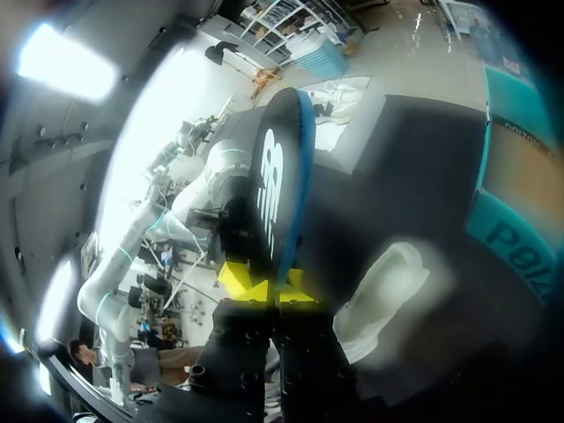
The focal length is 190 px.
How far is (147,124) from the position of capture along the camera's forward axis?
3079 mm

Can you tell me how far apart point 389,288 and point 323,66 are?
2.664 metres

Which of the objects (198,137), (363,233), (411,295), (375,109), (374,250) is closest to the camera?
(411,295)

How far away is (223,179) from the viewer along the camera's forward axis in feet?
0.862

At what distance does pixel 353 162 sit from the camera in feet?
1.439

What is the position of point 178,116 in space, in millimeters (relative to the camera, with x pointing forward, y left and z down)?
(3405, 2234, -2203)

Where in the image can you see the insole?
(278, 176)

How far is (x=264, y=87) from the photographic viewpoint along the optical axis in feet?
13.737

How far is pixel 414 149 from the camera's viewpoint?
0.322 meters

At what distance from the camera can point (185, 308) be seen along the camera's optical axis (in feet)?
10.169

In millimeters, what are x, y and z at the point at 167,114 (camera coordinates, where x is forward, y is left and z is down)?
(3248, 2454, -2245)

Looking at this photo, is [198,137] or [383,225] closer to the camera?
[383,225]

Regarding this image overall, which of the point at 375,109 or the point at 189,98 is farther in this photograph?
the point at 189,98

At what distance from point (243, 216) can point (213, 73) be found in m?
4.847

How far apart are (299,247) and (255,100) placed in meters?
4.813

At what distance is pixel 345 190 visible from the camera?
45.3 cm

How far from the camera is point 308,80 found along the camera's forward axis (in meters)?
2.542

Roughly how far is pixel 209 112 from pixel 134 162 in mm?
2109

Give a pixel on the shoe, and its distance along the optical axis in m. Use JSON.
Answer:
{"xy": [387, 281], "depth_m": 0.240}
